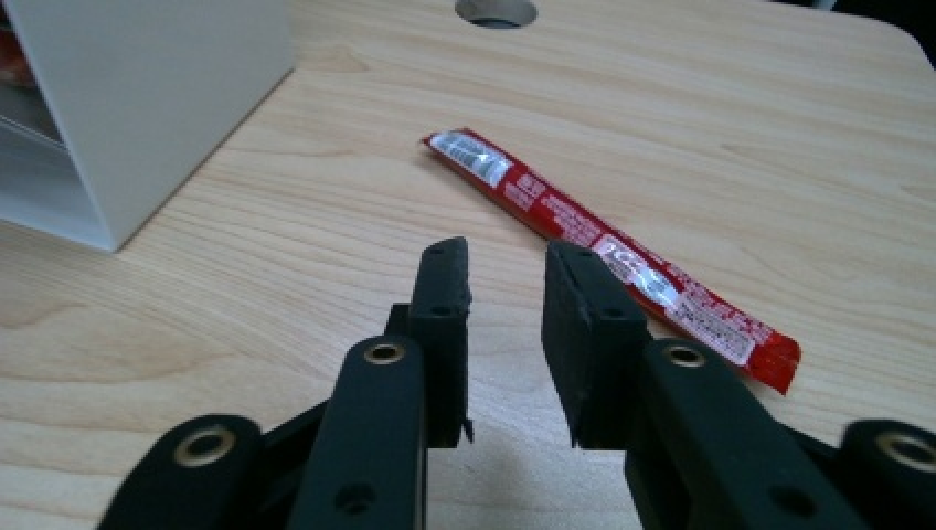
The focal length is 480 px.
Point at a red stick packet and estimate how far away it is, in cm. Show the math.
Position in the image: (575, 226)
Edges: (431, 135), (794, 374)
Size in the image = √((794 - 431)² + (374 - 135)²) = 435 px
Physical size ≈ 14.8 cm
Depth = focal length × physical size / size in the image = 480 × 14.8 / 435 = 16.3 cm
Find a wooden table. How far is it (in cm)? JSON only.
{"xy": [773, 133], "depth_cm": 22.5}
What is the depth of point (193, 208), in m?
0.176
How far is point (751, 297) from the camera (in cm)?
16.6
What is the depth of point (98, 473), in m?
0.120
